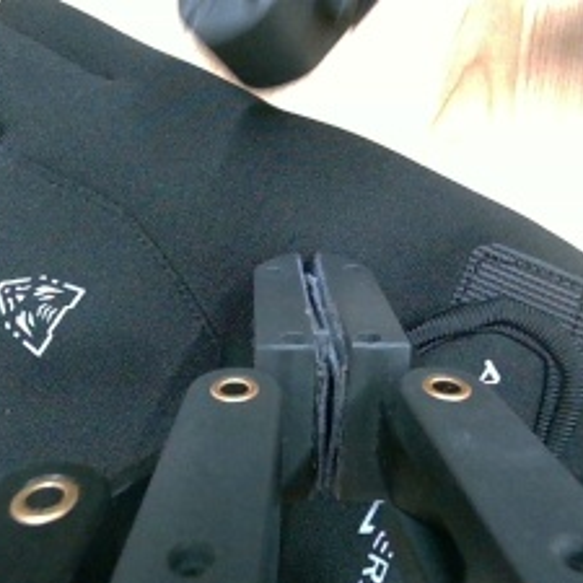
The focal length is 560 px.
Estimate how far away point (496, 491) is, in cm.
5.8
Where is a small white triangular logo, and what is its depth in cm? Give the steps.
Pixel: (34, 301)
Opposite edges: (12, 332), (48, 279)
Size in the image = √((48 − 12)² + (332 − 279)²) = 64 px
Actual size ≈ 1.7 cm
Depth = focal length × actual size / size in the image = 560 × 1.7 / 64 = 14.9 cm
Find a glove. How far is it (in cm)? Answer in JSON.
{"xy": [50, 156], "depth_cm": 16.8}
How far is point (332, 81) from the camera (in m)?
0.19
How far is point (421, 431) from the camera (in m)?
0.07
